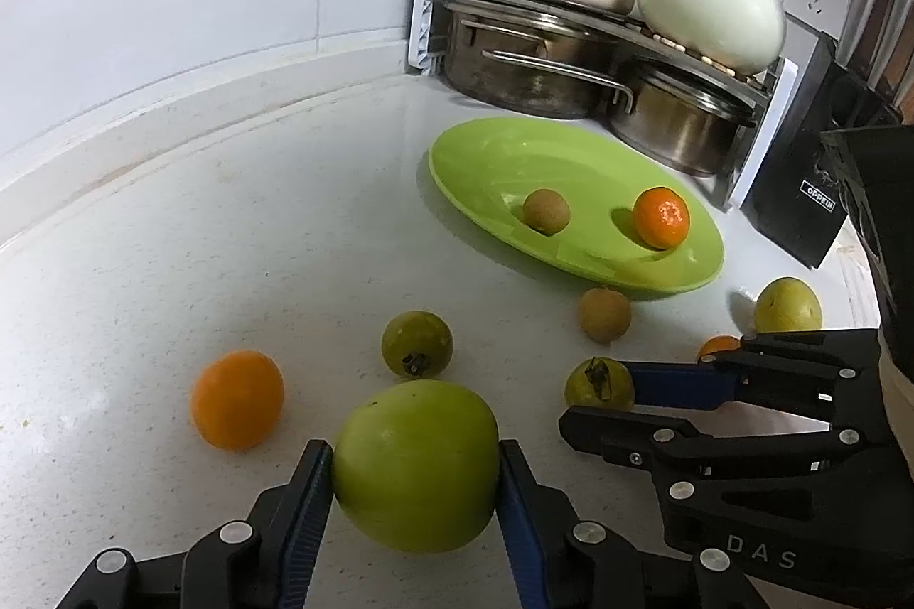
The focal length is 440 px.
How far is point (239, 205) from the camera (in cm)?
25.7
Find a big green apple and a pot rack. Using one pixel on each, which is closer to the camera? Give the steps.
Big green apple: at (417, 464), depth: about 9.8 cm
Pot rack: at (640, 37), depth: about 28.1 cm
Depths: 9.8 < 28.1
Closer to the camera: big green apple
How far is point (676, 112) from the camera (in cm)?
33.5
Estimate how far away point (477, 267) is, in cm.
23.2
